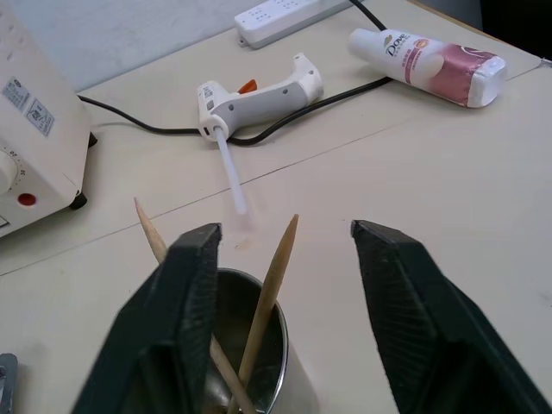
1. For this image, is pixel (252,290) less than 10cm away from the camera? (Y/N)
N.
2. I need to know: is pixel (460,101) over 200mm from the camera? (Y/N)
Y.
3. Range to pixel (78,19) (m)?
0.529m from the camera.
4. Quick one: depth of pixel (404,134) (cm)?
Somewhere near 27.7cm.
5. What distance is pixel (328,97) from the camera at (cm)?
Approximately 35.5cm.
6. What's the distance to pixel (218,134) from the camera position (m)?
Maybe 0.328m.
